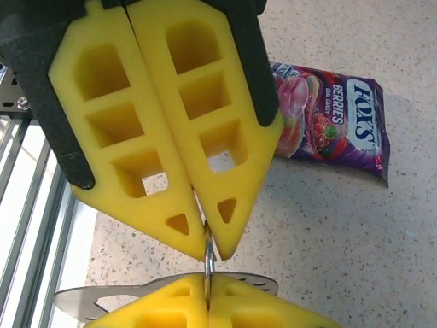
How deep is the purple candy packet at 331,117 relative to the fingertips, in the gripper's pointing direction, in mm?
~248 mm

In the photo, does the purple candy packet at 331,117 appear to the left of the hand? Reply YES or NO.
NO

